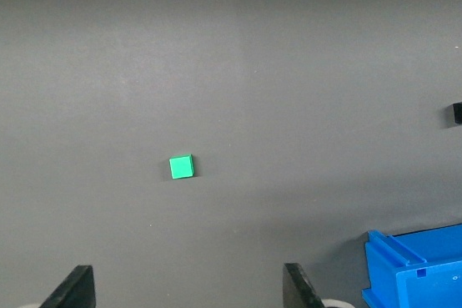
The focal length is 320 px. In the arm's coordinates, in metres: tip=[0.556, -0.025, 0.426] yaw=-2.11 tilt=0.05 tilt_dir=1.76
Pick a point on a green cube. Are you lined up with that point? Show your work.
Green cube: at (181, 167)
Spot straight below the gripper: (213, 169)
Offset right in the picture ≈ -0.057 m
Offset up in the picture ≈ 0.007 m
Picture right, in the arm's axes = (cos(yaw), sin(yaw)) = (cos(-2.11), sin(-2.11)) = (-0.513, -0.858)
Picture up, in the arm's axes = (-sin(yaw), cos(yaw)) = (0.858, -0.513)
Move = offset right · picture right + offset up · picture up = -0.057 · (-0.513, -0.858) + 0.007 · (0.858, -0.513) = (0.035, 0.045) m
Target = tip + move = (0.556, -0.025) + (0.035, 0.045) = (0.591, 0.020) m
Length of the move = √(0.035² + 0.045²) = 0.057 m
Lined up (within 0.02 m)? 0.057 ≥ 0.02, so no
